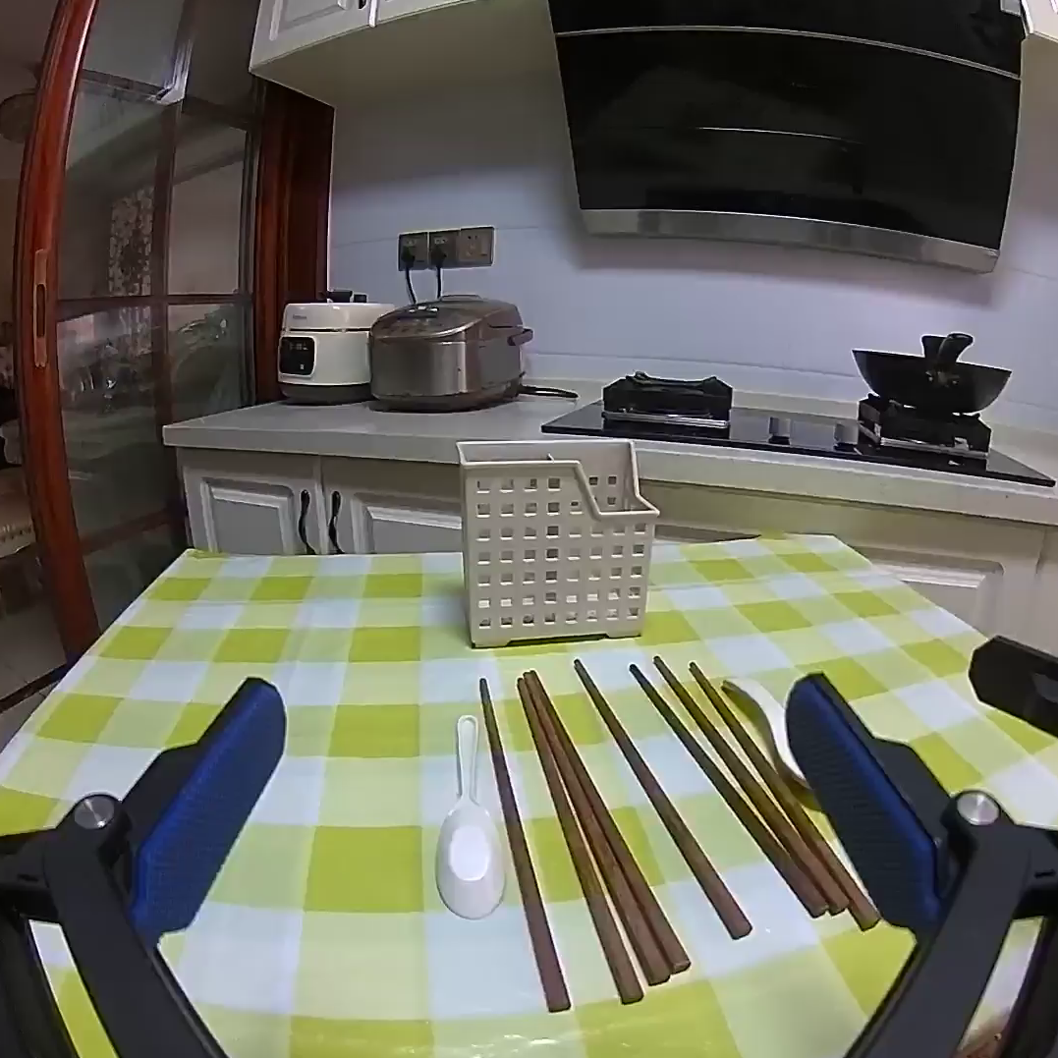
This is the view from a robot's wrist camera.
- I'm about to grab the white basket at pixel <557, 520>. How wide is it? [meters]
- 0.144 m.
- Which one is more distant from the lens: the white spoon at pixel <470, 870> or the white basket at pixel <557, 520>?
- The white basket.
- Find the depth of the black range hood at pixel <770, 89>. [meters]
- 0.852 m.
